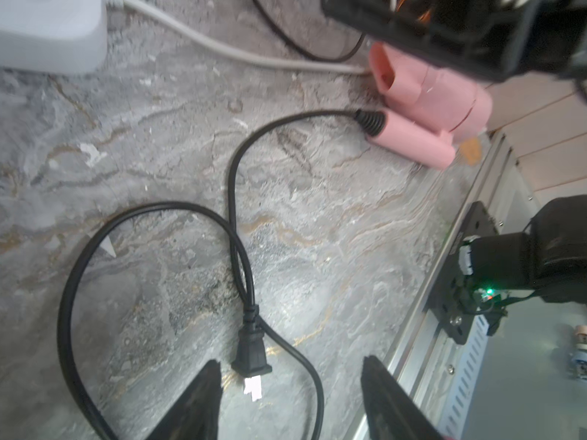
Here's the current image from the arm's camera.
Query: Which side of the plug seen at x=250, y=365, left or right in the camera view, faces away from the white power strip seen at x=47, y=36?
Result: right
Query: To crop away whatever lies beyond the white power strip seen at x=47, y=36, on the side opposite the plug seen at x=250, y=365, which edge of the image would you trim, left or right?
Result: left
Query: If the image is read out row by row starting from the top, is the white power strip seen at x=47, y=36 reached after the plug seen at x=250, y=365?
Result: no
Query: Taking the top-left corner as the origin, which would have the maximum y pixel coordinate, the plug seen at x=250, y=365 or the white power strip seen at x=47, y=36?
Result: the plug
